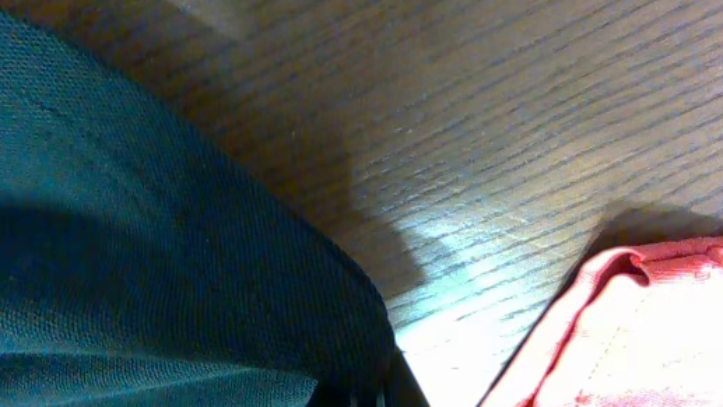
> Say the depth of pixel <623, 31>. Measure in inches.
4.1 in from the camera.
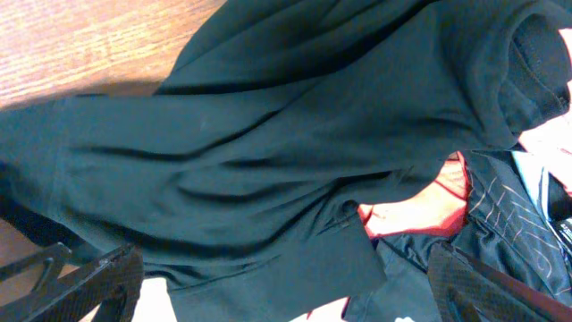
> Say the depth of pixel <295, 148>. Measure in inches.
11.3 in from the camera.
